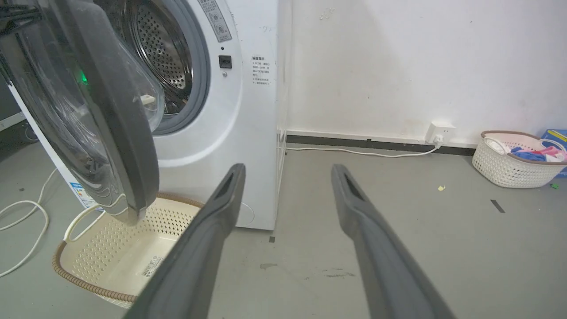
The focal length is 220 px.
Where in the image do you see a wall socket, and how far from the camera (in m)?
(438,131), 0.956 m

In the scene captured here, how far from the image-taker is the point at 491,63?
2.649 feet

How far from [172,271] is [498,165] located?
1192 millimetres

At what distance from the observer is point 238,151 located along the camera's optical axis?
479 millimetres

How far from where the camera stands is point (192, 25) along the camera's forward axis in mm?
363

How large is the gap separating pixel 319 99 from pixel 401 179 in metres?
0.48

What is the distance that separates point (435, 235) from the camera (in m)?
0.67

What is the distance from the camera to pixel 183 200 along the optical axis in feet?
1.85

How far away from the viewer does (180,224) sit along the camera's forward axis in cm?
60.0

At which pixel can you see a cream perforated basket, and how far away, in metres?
[110, 248], 0.548 metres

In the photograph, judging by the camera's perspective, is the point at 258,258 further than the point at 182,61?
No

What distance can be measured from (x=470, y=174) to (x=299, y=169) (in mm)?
751

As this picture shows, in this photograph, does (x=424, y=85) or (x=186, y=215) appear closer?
(x=186, y=215)

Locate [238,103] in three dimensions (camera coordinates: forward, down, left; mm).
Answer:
(425, -108, 86)

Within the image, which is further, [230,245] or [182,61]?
[182,61]

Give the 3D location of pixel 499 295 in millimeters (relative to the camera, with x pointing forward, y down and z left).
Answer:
(518, 355, -558)

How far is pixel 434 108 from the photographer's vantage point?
930 millimetres

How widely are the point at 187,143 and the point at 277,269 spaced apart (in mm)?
398

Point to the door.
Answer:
(120, 128)

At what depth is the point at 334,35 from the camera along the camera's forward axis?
801 millimetres
